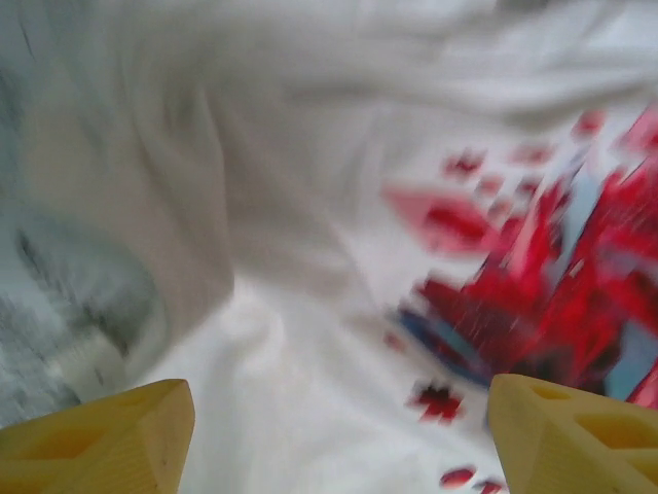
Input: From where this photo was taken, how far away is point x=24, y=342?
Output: Approx. 14.0cm.
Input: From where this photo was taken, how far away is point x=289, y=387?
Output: Approx. 16.0cm.
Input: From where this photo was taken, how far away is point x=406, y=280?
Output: Approx. 17.3cm.
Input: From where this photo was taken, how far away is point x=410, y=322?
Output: Approx. 17.3cm.
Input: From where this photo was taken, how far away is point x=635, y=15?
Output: Approx. 20.8cm.
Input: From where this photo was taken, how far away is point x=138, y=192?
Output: Approx. 15.0cm.
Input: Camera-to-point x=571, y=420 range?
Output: Approx. 6.8cm.
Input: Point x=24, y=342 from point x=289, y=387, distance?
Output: Approx. 9.6cm.
